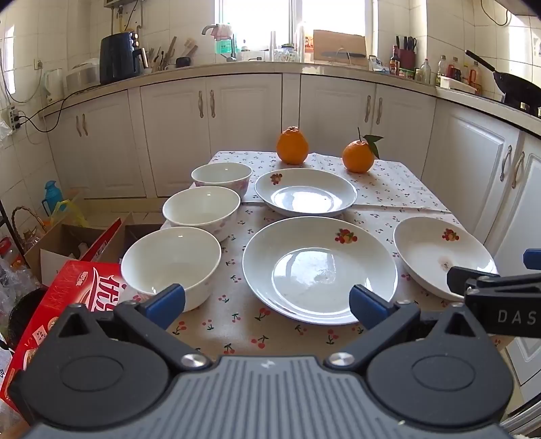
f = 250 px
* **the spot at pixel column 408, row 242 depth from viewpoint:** 338 millimetres
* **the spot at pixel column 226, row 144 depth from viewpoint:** 1253 millimetres
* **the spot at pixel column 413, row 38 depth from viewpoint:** 1103 millimetres
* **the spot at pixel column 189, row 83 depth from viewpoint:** 1066 millimetres
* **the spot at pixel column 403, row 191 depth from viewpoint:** 522 millimetres
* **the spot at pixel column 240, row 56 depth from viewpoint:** 1369 millimetres
